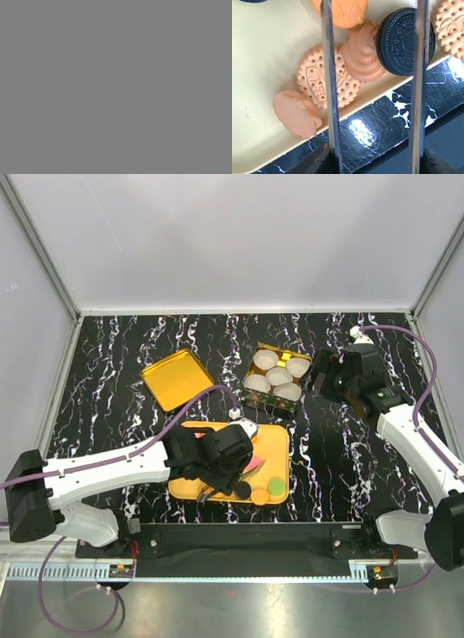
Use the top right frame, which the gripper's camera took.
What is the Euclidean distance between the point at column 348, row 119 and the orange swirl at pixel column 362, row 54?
66 millimetres
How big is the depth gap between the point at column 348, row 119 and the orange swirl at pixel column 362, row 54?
44 millimetres
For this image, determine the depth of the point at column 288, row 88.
249 millimetres
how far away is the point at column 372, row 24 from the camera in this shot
222 millimetres
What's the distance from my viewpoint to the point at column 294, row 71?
244 millimetres
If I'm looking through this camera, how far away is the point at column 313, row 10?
229 millimetres
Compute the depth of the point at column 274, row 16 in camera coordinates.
231 millimetres
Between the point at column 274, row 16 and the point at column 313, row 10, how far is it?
28 millimetres
